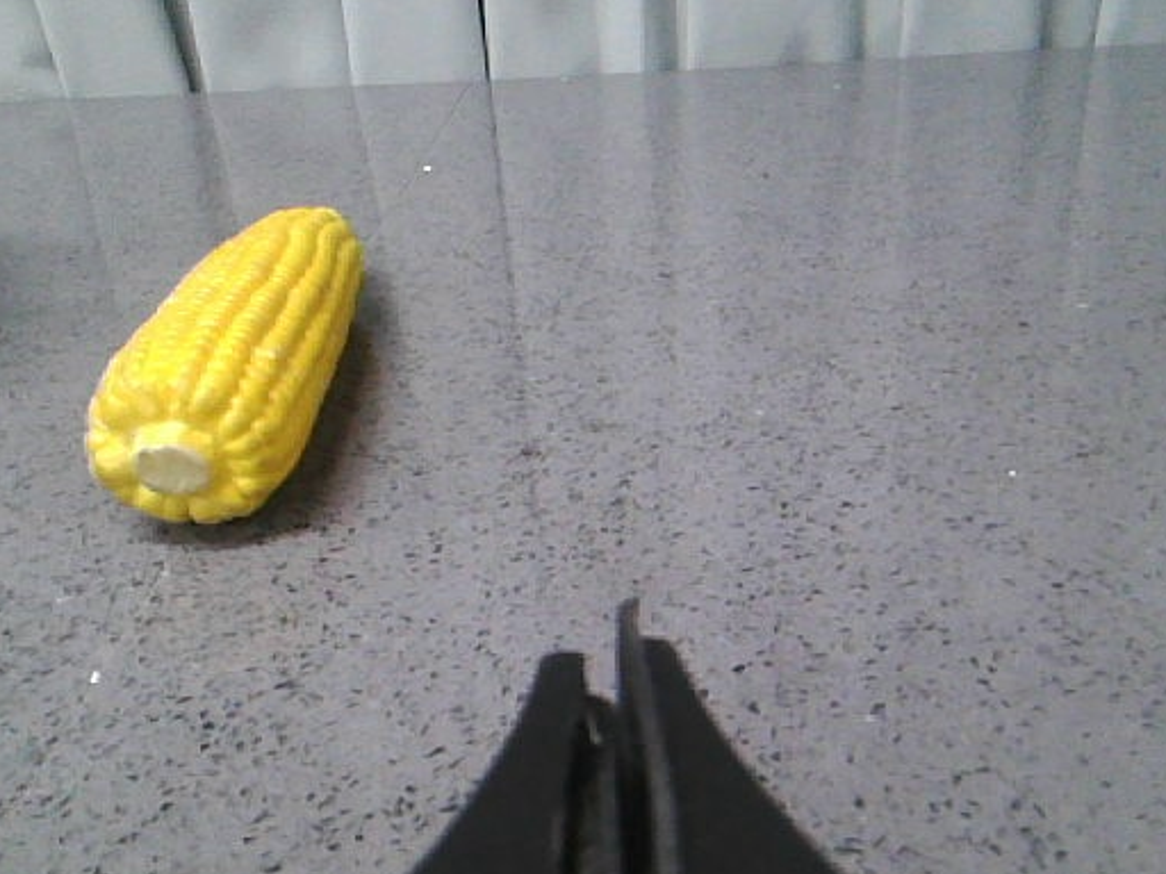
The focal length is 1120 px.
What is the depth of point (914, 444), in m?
0.304
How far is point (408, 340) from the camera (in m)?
0.383
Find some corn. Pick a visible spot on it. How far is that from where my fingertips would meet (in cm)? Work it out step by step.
Where the fingertips would meet: pixel (618, 734), depth ≈ 11.7 cm
Corn: pixel (199, 419), depth ≈ 26.3 cm
Forward = object depth - fingertip depth = 26.3 - 11.7 = 14.6 cm
Right of the fingertips ≈ -9.4 cm
Down from the fingertips ≈ -3.4 cm
Straight-line distance = sqrt(forward^2 + right^2 + down^2) = sqrt(14.6^2 + (-9.4)^2 + (-3.4)^2) = 17.7 cm
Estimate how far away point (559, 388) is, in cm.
34.4
